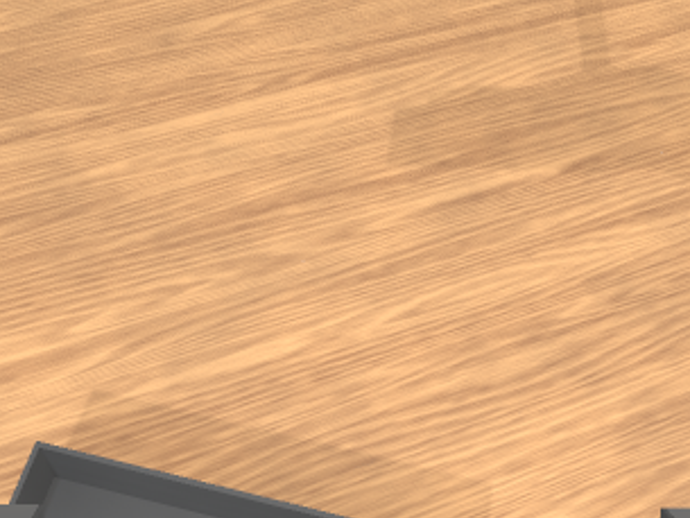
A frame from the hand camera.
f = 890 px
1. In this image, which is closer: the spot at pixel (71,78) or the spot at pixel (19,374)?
The spot at pixel (19,374).
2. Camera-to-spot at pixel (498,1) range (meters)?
0.613 m.
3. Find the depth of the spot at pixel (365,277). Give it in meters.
0.480 m.
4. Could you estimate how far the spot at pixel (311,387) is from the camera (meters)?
0.442 m.
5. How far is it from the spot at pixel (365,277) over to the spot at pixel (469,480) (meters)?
0.117 m.
